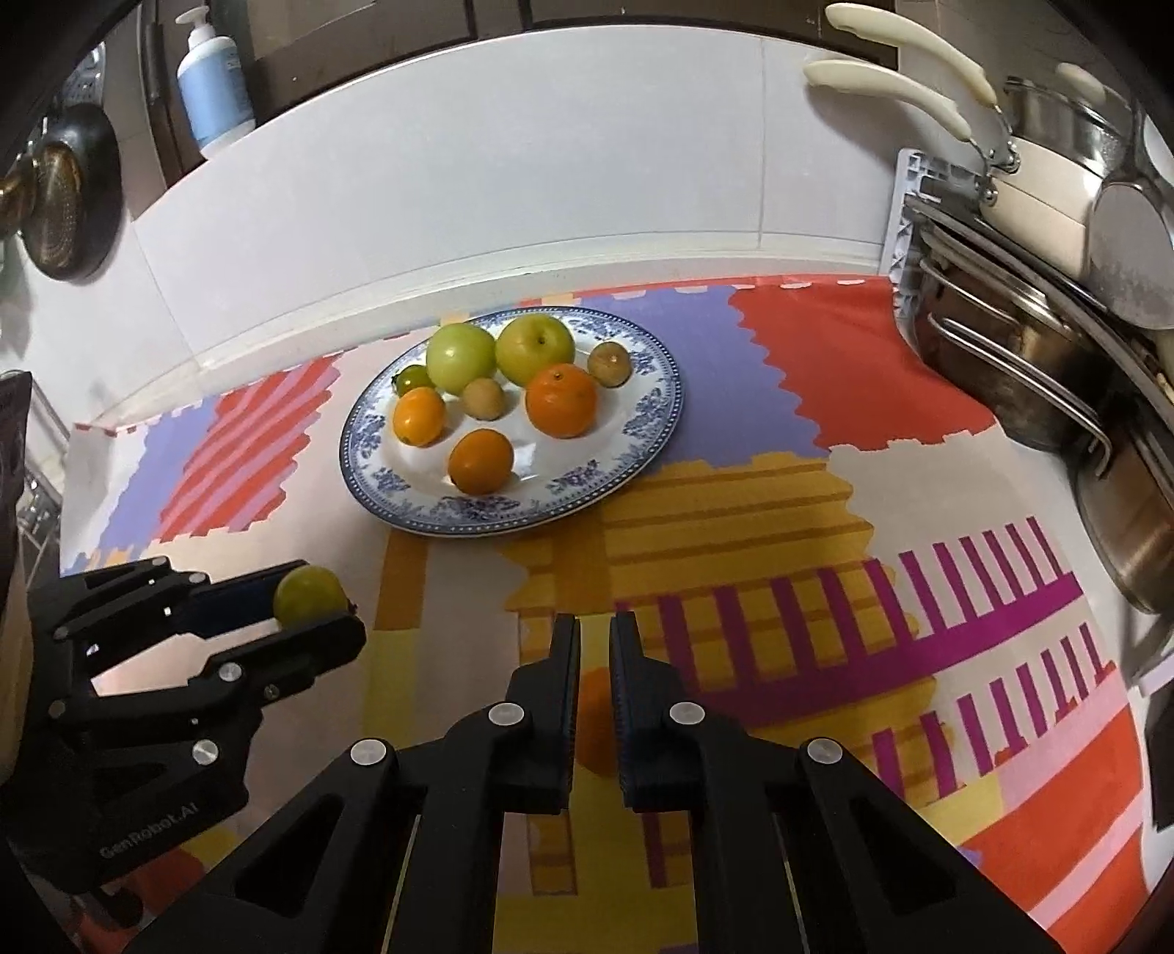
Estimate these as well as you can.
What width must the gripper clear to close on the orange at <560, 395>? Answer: About 4 cm
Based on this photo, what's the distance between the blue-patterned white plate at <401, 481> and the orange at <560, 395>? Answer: About 10 cm
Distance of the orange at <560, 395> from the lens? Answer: About 23 cm
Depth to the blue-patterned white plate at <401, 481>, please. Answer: About 24 cm
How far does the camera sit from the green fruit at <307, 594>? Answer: About 12 cm
